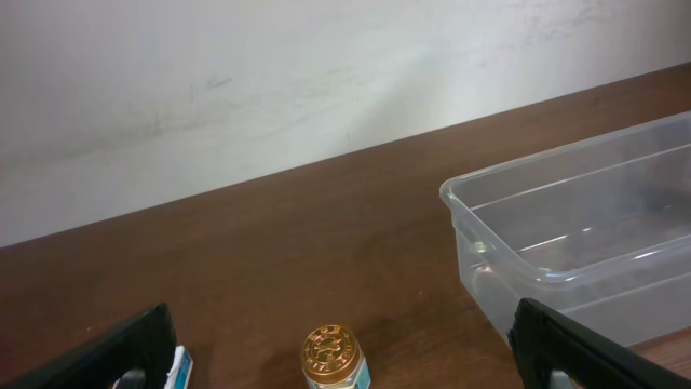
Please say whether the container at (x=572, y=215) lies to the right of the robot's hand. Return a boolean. True
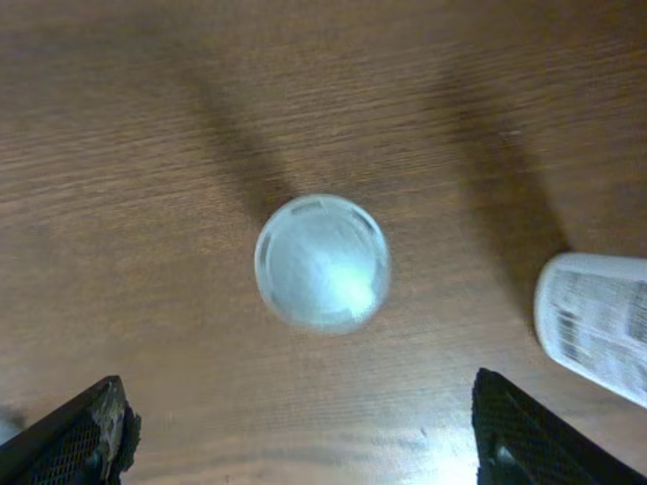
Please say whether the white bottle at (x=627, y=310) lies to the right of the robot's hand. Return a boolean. True
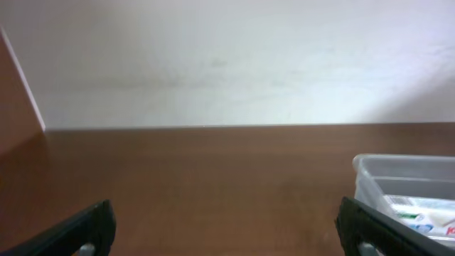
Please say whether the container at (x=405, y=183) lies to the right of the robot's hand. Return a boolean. True
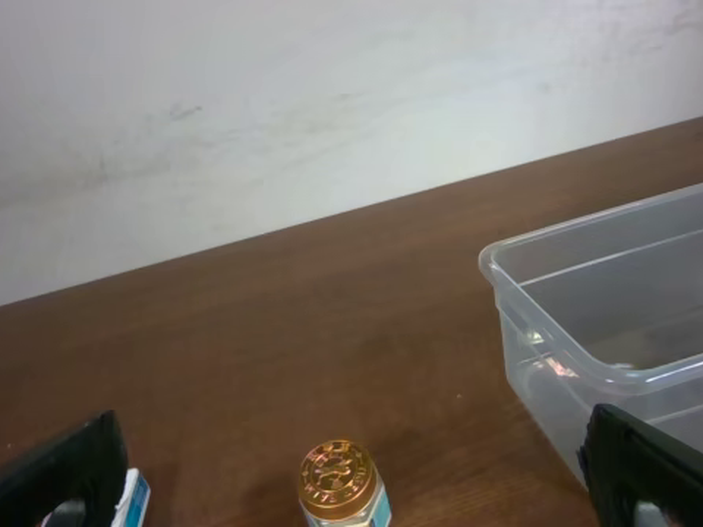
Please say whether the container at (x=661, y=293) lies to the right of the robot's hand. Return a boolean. True
